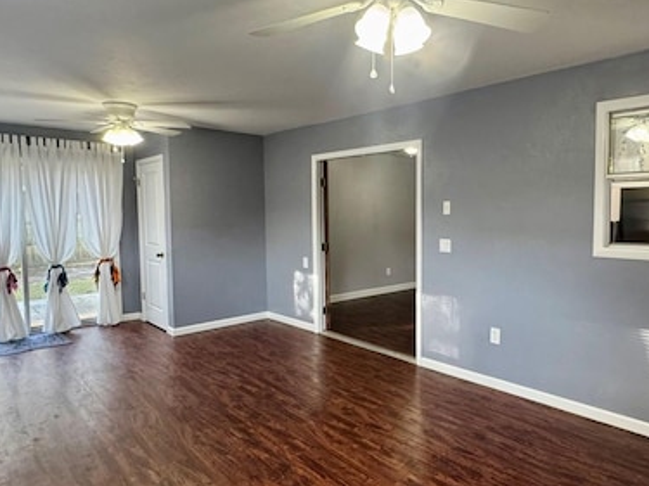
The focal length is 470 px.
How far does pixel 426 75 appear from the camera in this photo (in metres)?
3.42

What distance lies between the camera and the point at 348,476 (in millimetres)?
2635

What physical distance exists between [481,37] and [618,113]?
1.15 metres

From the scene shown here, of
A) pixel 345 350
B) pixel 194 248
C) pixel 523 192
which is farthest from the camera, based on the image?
pixel 194 248

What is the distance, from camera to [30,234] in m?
5.82

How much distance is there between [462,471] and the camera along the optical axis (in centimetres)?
260

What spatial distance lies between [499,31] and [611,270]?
1.72 meters

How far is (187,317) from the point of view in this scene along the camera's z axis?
5841 millimetres

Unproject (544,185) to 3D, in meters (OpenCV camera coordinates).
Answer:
(1.64, -0.42, 3.32)

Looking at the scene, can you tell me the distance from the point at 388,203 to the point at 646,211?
5.20 meters

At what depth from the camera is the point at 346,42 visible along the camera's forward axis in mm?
2765

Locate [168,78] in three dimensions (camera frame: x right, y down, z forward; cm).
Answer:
(-111, -121, 364)

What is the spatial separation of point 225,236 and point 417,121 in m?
2.94

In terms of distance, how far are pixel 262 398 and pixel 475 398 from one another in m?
1.66

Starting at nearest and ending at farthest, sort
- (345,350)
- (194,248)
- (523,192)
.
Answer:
(523,192) < (345,350) < (194,248)

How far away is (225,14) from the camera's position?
245cm

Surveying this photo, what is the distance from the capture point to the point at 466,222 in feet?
12.8

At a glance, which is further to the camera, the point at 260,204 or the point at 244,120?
the point at 260,204

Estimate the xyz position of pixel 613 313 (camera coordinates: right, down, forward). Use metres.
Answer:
(1.95, 0.48, 2.96)

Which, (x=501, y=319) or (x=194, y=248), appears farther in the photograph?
(x=194, y=248)

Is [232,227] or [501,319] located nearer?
[501,319]

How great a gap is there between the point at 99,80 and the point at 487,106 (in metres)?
2.95

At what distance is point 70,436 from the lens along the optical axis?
332cm
